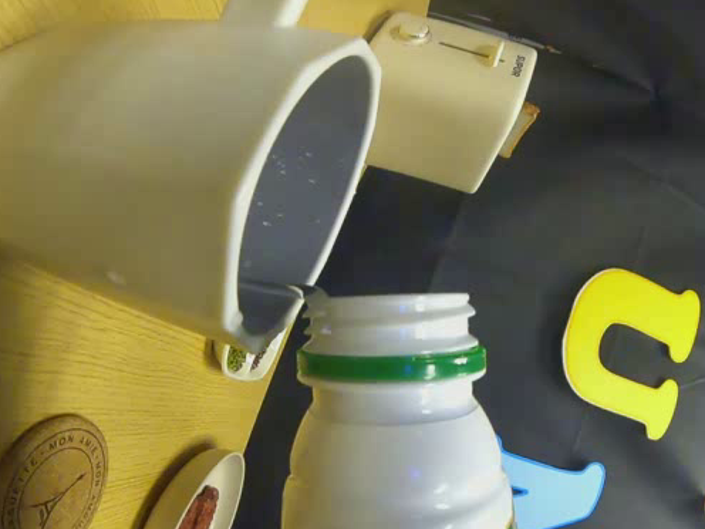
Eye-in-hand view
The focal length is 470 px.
From the camera's point of view, is the spot at pixel (530, 465) or the spot at pixel (441, 323) farther away?
spot at pixel (530, 465)
What's the distance from my viewpoint to the spot at pixel (68, 212) in centimetres? Leave out the unit.
7.7
Compute the depth of the spot at pixel (702, 502) in camera coordinates. (Unit: centimetres) Leave out the unit.
64.4
Depth check: which is nearer the camera, the spot at pixel (694, 238) or the spot at pixel (671, 497)?
spot at pixel (671, 497)
What distance separates the spot at pixel (530, 465) from the spot at pixel (654, 366) in centimetres? Leave out the unit.
33.8
Camera distance of the spot at pixel (654, 366) in centimetres? Leave out the unit.
74.1
